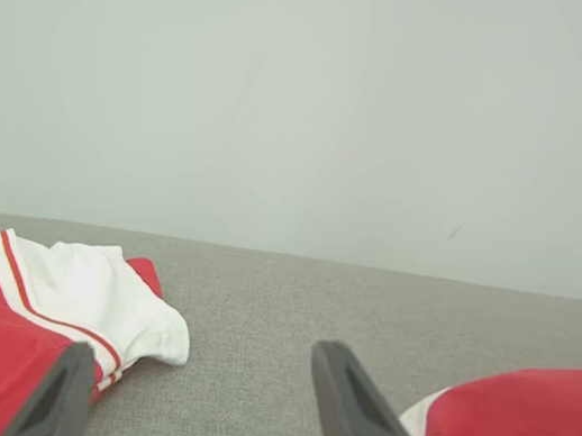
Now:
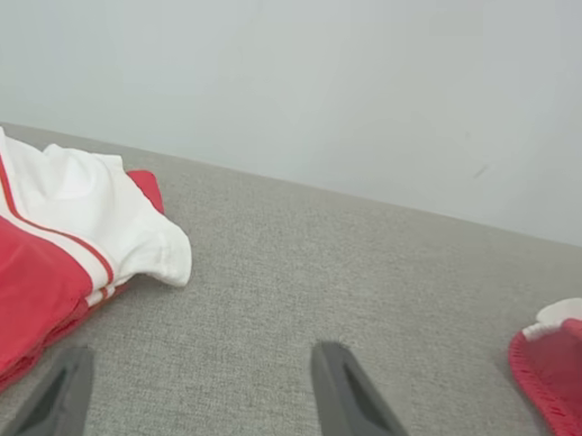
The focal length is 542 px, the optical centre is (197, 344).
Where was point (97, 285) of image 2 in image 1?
[106, 372]
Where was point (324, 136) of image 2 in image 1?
[305, 207]
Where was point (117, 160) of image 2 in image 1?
[117, 250]
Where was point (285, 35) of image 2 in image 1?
[263, 120]
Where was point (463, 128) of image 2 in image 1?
[433, 192]
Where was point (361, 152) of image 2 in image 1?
[341, 219]
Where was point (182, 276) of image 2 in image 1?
[182, 356]
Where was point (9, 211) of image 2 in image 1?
[24, 308]
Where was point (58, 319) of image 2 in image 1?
hidden
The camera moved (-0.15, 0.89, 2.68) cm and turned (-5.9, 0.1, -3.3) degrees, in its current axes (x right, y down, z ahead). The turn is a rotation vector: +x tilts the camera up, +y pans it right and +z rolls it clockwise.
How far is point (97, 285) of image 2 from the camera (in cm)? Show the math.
Same point in image 1: (106, 372)
Lens distortion: small
Corrected for the turn = (106, 372) rotated by (5.9, -0.1, 3.3) degrees = (105, 311)
Disparity in y = 311 − 285 = 26 px
Pixels from centre = 311 − 344 = -33 px
Depth = (focal length × move down − pixels from centre × move ahead) / disparity = (542 × 0.89 − (-33) × 2.68) / 26 = (482.38 − (-88.44)) / 26 = 570.82 / 26 = 22.0 cm
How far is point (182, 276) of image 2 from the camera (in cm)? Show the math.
Same point in image 1: (182, 356)
Lens distortion: small
Corrected for the turn = (182, 356) rotated by (5.9, -0.1, 3.3) degrees = (182, 299)
Disparity in y = 299 − 276 = 23 px
Pixels from centre = 299 − 344 = -45 px
Depth = (focal length × move down − pixels from centre × move ahead) / disparity = (542 × 0.89 − (-45) × 2.68) / 23 = (482.38 − (-120.6)) / 23 = 602.98 / 23 = 26.2 cm
